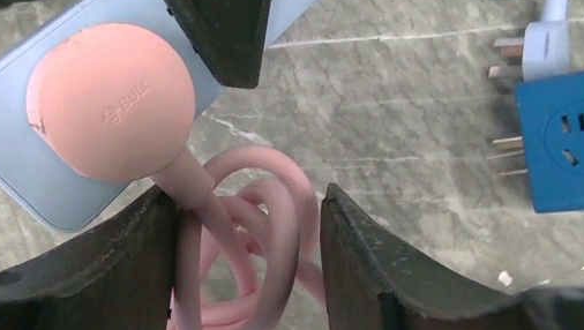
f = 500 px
[request] Distance of the point at (257, 24) from the lens in cm? Roughly is fine. Format: JSON
[reply] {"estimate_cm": 14}
[request] How far does the camera sit from the point at (199, 92) in cm? Roughly is fine. Format: JSON
[reply] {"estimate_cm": 14}
[request] the depth at the point at (344, 6) in cm? Roughly is fine. Format: JSON
[reply] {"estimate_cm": 31}
[request] camera to the point at (402, 135) distance pls
Use cm. Roughly is fine. Format: JSON
[reply] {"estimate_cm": 29}
[request] What's the depth to the point at (102, 31) in cm? Roughly is fine. Format: JSON
[reply] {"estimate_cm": 10}
